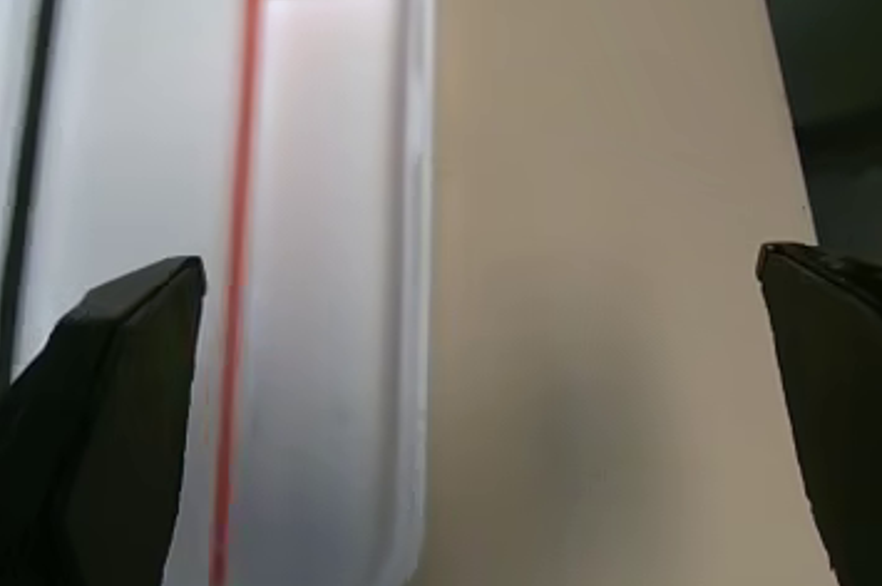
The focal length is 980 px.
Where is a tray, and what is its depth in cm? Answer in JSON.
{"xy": [321, 199], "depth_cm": 20.8}
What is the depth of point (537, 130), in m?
0.216
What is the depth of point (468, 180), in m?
0.213
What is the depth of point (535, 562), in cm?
19.1
